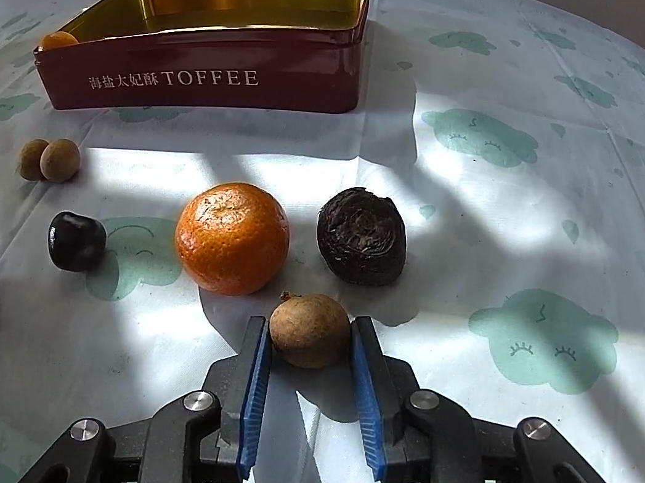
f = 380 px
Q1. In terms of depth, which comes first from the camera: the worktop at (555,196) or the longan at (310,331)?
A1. The longan

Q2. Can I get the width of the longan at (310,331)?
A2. Approximately 1.0 in

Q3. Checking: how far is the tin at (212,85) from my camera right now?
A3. Approximately 8.1 in

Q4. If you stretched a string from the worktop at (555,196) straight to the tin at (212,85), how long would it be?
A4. Approximately 8.0 in

